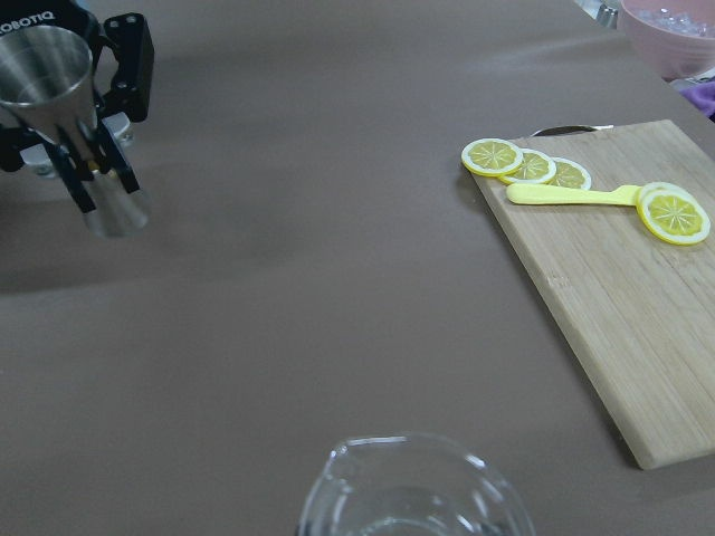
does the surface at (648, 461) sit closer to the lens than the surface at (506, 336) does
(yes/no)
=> yes
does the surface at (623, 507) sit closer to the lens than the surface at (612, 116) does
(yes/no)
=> yes
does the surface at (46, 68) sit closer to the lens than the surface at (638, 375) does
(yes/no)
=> yes
